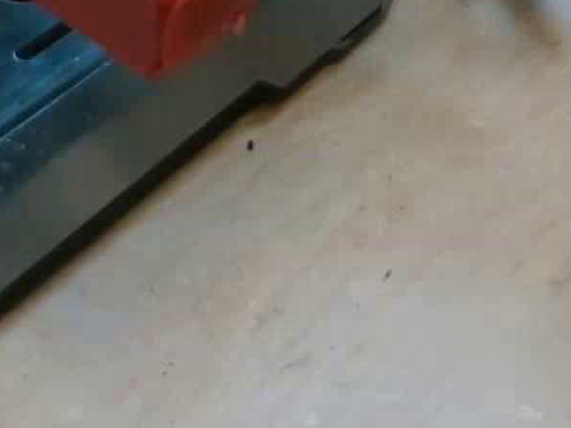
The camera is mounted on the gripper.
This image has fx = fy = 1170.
* **viewer distance to the spot at pixel x=463, y=388:** 12.8 inches
* **deeper of the spot at pixel x=556, y=114 and the spot at pixel x=66, y=365:** the spot at pixel x=556, y=114
* **Euclidean the spot at pixel x=66, y=365–the spot at pixel x=436, y=216:** 4.8 inches
* **nearer to lens (the spot at pixel x=419, y=58 / the spot at pixel x=558, y=398):** the spot at pixel x=558, y=398
* **depth of the spot at pixel x=436, y=216:** 14.3 inches
* **the spot at pixel x=205, y=108 camera range:** 13.6 inches
